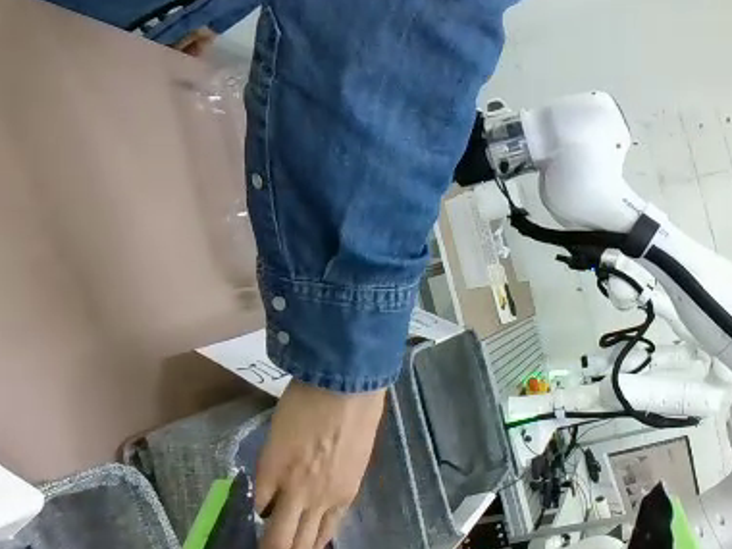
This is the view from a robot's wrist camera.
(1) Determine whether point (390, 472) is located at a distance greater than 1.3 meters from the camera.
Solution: No
